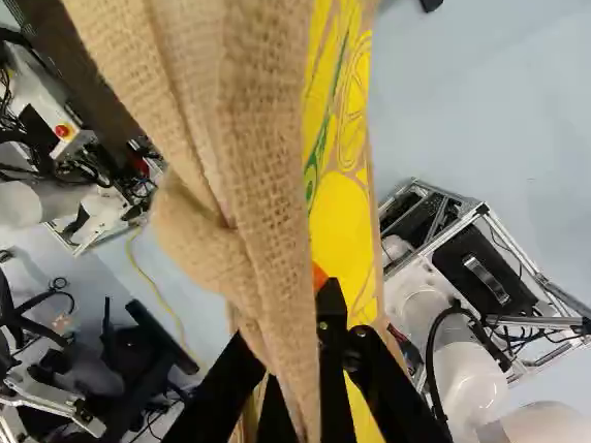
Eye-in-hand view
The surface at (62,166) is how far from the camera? 73.2 cm
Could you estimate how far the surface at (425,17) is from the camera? 90.7 cm
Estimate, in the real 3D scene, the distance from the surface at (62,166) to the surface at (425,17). 132.4 cm
